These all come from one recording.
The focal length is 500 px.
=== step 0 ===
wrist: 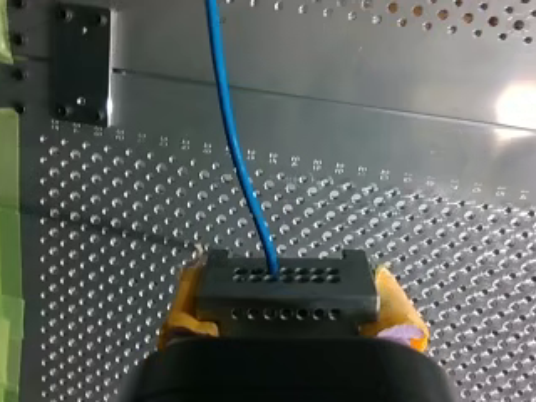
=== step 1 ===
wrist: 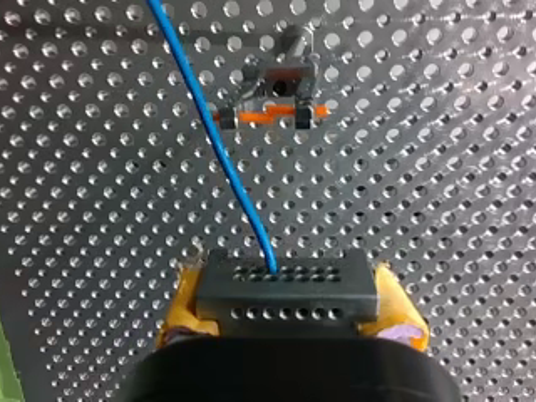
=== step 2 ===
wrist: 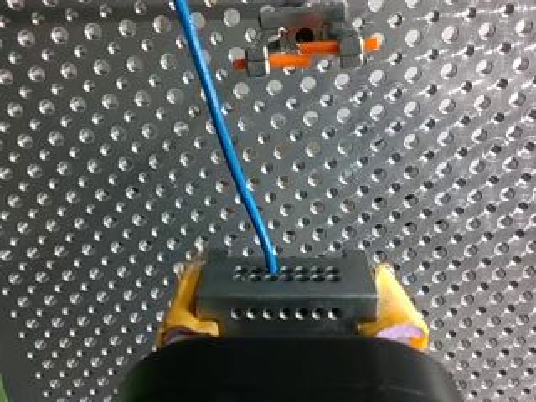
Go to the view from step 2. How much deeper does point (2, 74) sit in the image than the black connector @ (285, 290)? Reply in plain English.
By about 19.4 cm.
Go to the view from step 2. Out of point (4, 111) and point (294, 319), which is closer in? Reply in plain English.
Pretty sure it's point (294, 319).
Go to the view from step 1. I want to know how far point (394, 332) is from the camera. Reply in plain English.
Looks like 11.1 cm.
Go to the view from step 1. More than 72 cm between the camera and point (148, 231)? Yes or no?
No.
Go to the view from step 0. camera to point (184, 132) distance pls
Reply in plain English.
45.2 cm, roughly.
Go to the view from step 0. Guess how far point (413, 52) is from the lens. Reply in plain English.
Somewhere near 41.4 cm.
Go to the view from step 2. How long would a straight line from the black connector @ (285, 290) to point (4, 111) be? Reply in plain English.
Looks like 27.1 cm.
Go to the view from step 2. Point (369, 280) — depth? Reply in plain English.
It's about 11.7 cm away.
